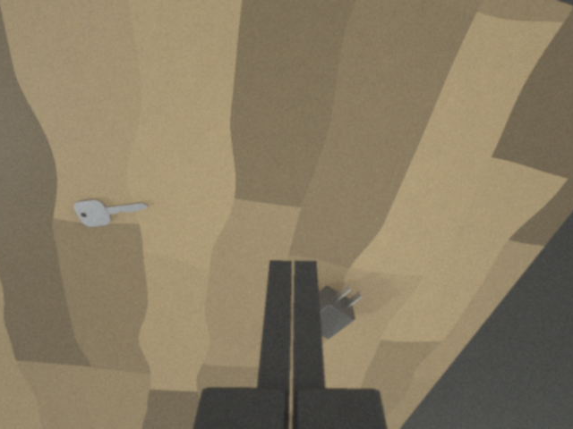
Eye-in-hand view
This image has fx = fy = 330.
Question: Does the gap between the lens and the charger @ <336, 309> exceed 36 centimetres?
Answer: nope

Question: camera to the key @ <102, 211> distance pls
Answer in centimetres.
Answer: approx. 22.8 centimetres

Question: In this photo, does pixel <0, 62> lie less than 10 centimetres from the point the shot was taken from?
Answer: nope

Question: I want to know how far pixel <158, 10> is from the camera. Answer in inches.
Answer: approx. 6.6 inches

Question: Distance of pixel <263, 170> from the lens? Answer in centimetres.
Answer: approx. 21.6 centimetres

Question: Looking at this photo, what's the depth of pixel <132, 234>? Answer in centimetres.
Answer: approx. 24.2 centimetres

